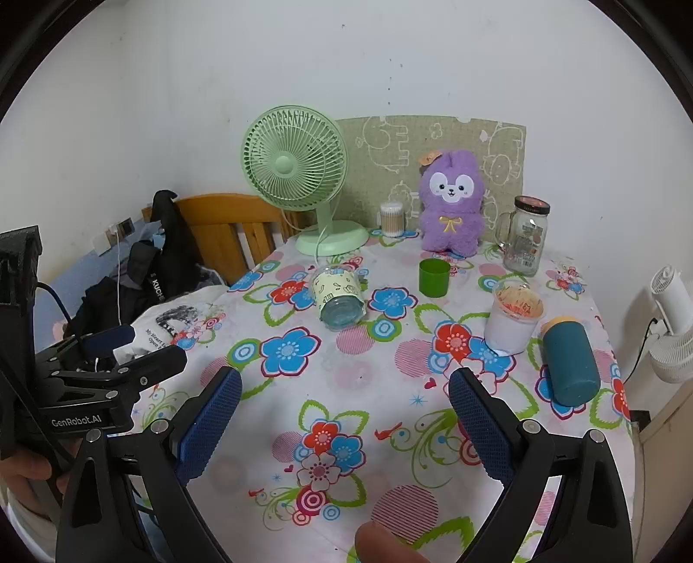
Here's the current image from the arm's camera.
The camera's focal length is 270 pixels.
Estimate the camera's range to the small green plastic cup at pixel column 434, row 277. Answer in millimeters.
391
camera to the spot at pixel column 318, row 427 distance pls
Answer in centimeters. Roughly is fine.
26
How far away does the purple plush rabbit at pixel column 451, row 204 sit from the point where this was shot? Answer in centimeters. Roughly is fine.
47
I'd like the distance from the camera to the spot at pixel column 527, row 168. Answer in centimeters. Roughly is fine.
43
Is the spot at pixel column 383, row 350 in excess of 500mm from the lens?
No
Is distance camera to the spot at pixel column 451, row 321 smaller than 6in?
No
